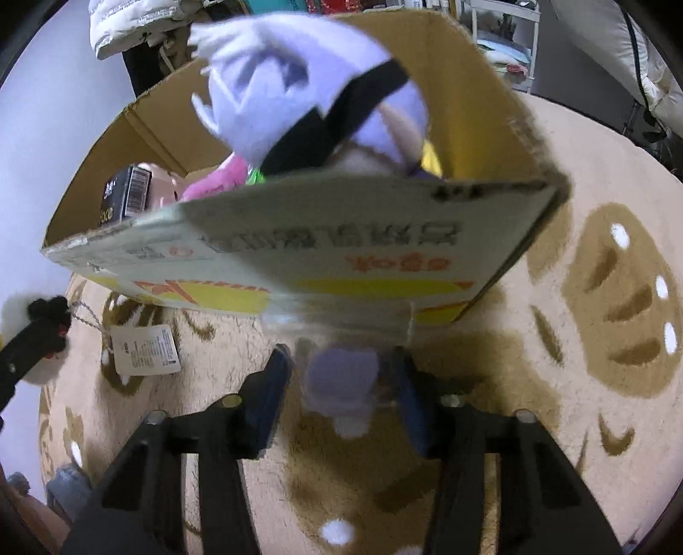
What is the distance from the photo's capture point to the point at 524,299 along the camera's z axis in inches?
4.85

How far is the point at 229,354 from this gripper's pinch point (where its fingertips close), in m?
0.07

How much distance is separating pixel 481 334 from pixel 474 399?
0.113ft

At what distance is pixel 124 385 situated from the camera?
0.522 ft

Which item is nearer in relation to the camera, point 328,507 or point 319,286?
point 319,286

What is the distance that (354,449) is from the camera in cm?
11.5

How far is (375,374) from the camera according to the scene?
0.10 meters

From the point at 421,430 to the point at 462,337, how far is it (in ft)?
0.23

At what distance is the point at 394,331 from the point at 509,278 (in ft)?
0.27

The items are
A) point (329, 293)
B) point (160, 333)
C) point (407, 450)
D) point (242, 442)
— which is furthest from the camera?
point (160, 333)

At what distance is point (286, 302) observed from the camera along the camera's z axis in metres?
0.10

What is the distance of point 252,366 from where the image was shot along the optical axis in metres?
0.14

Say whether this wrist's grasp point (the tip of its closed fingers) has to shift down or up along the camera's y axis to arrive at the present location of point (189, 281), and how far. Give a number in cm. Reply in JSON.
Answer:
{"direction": "up", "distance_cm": 3.7}

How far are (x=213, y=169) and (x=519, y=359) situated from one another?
279 mm

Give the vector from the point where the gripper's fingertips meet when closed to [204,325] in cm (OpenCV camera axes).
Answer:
(-9.5, -0.8, 3.3)

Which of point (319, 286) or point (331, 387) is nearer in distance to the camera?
point (319, 286)

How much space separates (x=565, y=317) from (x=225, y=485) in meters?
0.17

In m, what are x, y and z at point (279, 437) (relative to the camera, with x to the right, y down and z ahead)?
(-0.034, 0.085, 0.125)

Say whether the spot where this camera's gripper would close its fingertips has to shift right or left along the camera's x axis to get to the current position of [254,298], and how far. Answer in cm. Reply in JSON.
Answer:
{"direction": "left", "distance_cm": 3.7}

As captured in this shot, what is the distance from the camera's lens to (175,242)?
0.187 feet

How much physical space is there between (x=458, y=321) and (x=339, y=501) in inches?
4.59

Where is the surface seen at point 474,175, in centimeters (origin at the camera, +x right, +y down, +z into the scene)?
(4.7, -3.8, 7.8)

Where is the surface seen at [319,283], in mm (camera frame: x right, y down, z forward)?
(-6, 0, 79)

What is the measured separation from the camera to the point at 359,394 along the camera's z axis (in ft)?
0.33

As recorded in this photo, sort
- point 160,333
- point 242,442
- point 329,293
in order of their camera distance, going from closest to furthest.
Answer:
point 242,442
point 329,293
point 160,333

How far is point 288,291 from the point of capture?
9.0 cm

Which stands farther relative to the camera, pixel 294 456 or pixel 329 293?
pixel 294 456
